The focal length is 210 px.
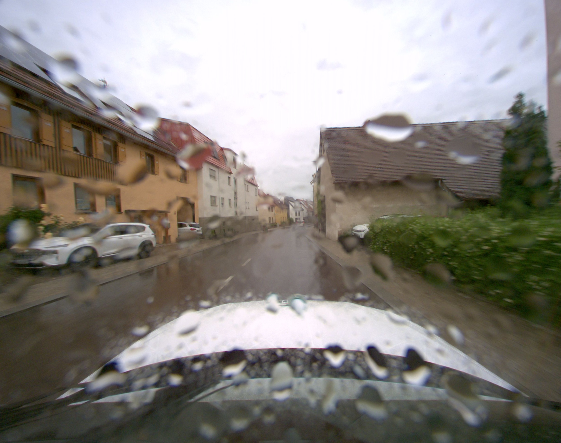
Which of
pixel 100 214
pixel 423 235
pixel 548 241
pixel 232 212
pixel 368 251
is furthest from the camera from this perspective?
pixel 232 212

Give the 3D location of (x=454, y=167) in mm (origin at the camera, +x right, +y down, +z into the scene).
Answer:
(11686, -3603, 14425)

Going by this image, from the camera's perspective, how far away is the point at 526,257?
2.81 m

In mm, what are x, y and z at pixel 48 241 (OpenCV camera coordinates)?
(-7503, 680, 6682)

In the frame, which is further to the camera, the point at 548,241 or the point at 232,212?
the point at 232,212

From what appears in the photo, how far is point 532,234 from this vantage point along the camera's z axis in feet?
9.14

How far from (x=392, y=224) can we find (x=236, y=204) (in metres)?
26.3

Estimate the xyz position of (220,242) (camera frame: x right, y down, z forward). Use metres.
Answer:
(-5.35, 1.83, 17.53)

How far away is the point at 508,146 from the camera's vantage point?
16.4 feet

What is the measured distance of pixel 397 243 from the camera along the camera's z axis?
6.13 m

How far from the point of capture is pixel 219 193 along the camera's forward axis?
2422 cm

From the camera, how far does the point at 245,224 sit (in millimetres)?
33120

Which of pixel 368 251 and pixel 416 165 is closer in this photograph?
pixel 368 251

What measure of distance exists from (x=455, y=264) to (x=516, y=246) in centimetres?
131

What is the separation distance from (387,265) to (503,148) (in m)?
4.03

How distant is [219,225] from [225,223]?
5.77 ft

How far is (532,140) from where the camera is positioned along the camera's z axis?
4659 millimetres

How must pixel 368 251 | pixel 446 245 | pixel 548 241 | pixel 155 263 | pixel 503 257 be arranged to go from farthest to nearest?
pixel 368 251 → pixel 155 263 → pixel 446 245 → pixel 503 257 → pixel 548 241

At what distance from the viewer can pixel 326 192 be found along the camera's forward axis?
18.6 m

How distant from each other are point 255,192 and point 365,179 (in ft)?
92.3

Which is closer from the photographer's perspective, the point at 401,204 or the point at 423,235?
the point at 423,235

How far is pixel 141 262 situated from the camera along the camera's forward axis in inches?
353

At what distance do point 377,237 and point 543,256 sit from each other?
507cm
